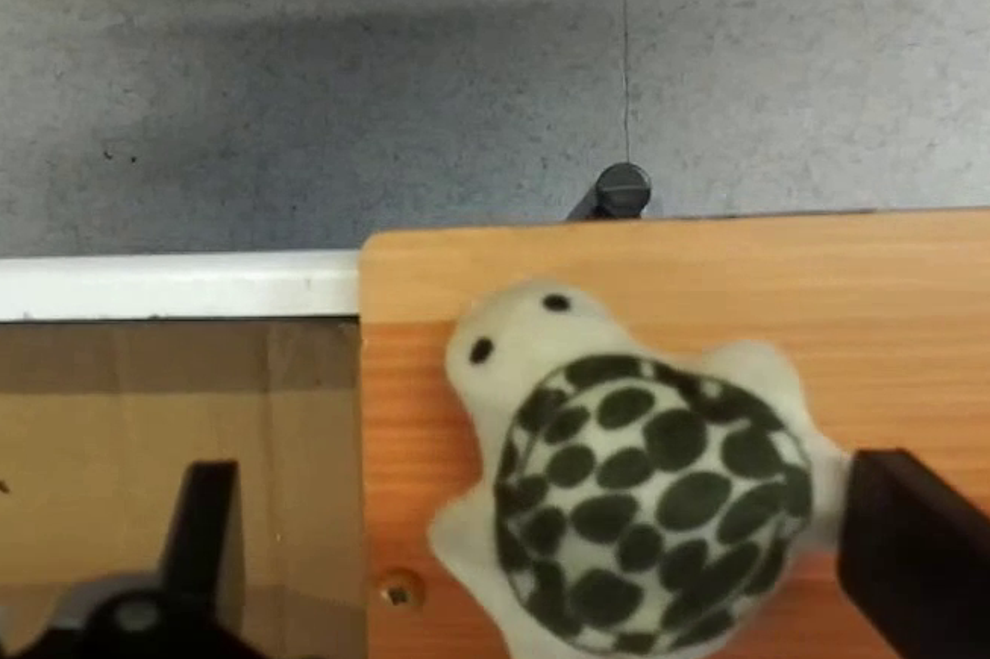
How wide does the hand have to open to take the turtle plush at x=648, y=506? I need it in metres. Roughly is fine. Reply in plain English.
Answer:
My estimate is 0.06 m.
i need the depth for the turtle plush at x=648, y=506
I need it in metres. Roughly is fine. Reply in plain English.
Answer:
0.16 m.
